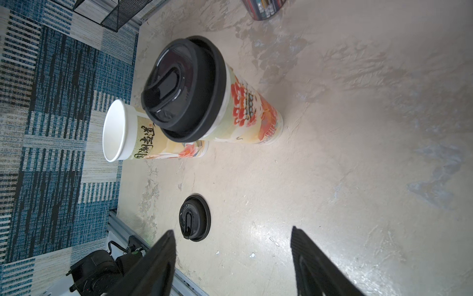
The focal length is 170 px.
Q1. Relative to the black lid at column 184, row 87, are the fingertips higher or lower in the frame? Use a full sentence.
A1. In the frame, the fingertips appear lower than the black lid at column 184, row 87.

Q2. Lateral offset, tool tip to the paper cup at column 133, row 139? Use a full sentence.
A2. Compared with the fingertips, the paper cup at column 133, row 139 sits off to the side by 147 millimeters left.

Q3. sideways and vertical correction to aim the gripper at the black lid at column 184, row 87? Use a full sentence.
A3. Aligning the claw with the black lid at column 184, row 87 in the end effector's frame takes 39 millimeters left and 68 millimeters up.

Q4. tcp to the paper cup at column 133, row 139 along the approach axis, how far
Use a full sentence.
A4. The approach-axis offset between the TCP and the paper cup at column 133, row 139 is 157 millimeters.

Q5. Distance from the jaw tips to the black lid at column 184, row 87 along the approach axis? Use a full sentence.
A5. To be level with the black lid at column 184, row 87, the gripper must still advance 72 millimeters.

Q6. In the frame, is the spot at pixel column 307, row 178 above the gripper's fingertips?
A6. Yes.

